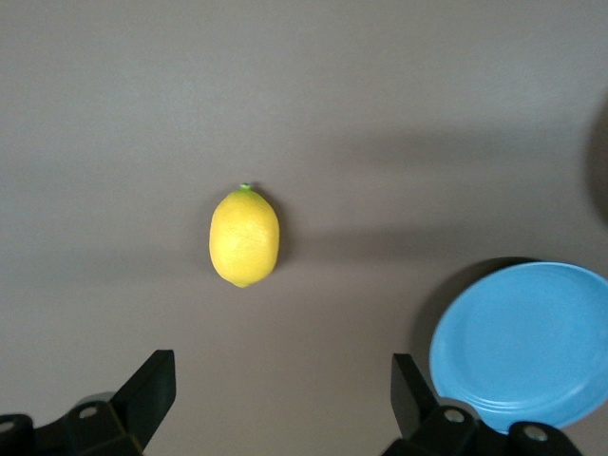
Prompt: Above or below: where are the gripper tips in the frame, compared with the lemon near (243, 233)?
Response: Below

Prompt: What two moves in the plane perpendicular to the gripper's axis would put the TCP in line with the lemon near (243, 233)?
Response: 1.7 inches left and 1.9 inches up

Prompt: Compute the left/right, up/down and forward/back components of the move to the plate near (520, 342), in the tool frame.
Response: 9.2 inches right, 2.9 inches down and 8.5 inches forward

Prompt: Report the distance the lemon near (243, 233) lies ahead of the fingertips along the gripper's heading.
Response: About 6.0 inches

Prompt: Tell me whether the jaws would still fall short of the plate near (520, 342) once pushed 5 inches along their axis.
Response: Yes

